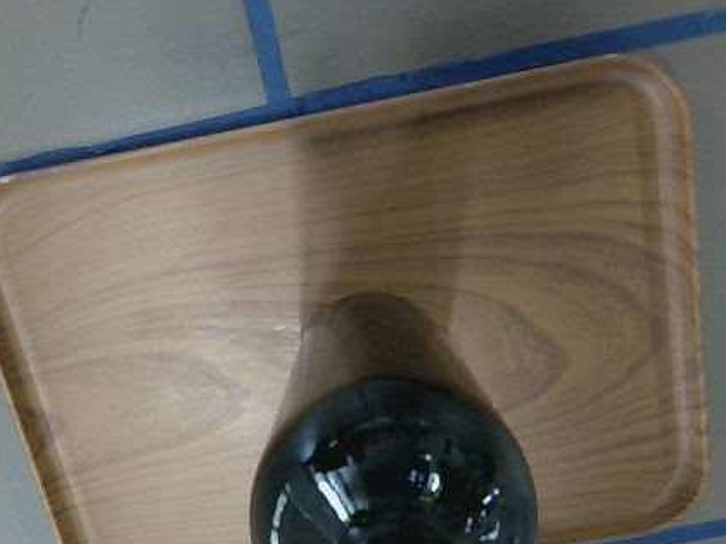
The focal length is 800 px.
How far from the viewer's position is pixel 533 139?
13.55 inches

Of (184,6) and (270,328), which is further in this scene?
(270,328)

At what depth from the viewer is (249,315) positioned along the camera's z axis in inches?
14.09

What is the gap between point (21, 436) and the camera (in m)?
0.360

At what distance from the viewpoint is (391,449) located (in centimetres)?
18.4

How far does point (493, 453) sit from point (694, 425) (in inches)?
8.92

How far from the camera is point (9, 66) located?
329 millimetres

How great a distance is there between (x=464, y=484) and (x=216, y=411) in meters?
0.207

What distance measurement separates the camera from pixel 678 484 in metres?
0.386

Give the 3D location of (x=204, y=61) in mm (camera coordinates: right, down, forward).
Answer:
(-64, -86, 332)

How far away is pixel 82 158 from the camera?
0.339m

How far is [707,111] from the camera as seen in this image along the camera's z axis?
346 millimetres

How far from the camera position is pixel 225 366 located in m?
0.363

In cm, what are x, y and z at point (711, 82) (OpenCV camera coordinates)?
(14.5, -7.9, 34.3)

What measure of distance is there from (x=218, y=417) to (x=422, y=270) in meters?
0.117

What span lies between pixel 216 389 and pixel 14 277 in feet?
0.331

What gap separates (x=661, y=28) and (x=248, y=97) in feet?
0.561

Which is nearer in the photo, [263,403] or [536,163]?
[536,163]

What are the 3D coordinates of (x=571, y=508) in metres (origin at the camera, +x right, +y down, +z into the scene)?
(0.102, 0.116, 0.389)

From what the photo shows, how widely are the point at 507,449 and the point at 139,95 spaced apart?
0.721ft

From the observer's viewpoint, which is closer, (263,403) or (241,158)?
(241,158)
